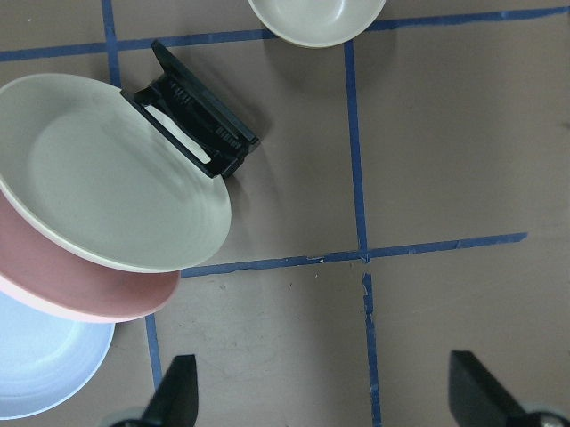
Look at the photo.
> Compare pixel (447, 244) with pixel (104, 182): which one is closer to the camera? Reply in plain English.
Looks like pixel (104, 182).
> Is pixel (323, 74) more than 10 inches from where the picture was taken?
yes
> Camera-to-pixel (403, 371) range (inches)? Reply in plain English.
Somewhere near 18.7 inches.
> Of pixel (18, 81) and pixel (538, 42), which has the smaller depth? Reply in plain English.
Pixel (18, 81).
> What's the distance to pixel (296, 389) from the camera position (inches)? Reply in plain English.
Its depth is about 18.5 inches.
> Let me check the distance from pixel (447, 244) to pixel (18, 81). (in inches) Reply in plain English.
My estimate is 17.0 inches.
